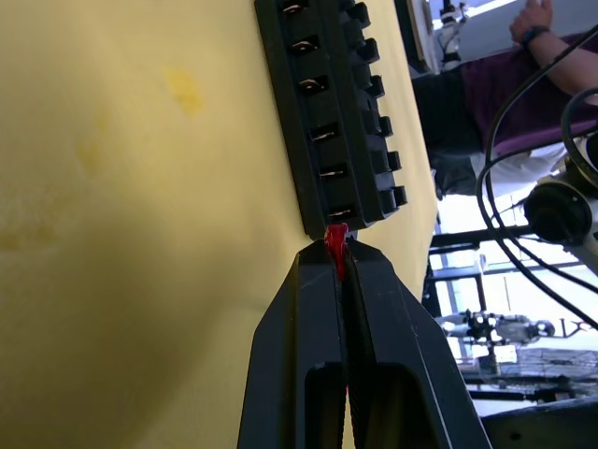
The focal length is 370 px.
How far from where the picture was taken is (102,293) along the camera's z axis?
6.6cm

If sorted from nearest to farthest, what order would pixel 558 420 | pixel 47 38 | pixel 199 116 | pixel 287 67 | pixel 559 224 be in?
pixel 47 38
pixel 199 116
pixel 287 67
pixel 558 420
pixel 559 224

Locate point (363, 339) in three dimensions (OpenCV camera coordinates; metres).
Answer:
(0.012, 0.021, 0.063)

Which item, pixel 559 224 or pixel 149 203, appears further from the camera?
pixel 559 224

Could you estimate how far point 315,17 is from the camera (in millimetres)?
138

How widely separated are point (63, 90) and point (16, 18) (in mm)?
12

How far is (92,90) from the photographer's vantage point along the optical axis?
0.237 feet

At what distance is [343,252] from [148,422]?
0.06m

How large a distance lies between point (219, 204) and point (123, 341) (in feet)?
0.14

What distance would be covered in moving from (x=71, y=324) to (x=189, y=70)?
0.07 m

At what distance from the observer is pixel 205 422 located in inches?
3.18

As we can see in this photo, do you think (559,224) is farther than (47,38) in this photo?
Yes

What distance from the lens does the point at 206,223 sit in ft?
0.31

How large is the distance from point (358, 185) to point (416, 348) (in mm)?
88

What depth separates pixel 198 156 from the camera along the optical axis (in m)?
0.10

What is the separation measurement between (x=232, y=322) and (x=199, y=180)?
0.04 meters

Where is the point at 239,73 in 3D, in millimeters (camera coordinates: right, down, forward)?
(-18, -48, 124)

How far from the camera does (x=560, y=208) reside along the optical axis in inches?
12.54

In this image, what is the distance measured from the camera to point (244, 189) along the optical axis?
0.373 ft

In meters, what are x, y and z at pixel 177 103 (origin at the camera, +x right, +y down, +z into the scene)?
(-0.029, -0.029, 0.095)

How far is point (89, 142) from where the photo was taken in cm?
7.0

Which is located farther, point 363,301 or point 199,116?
point 199,116

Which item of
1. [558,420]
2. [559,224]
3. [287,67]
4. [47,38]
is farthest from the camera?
[559,224]
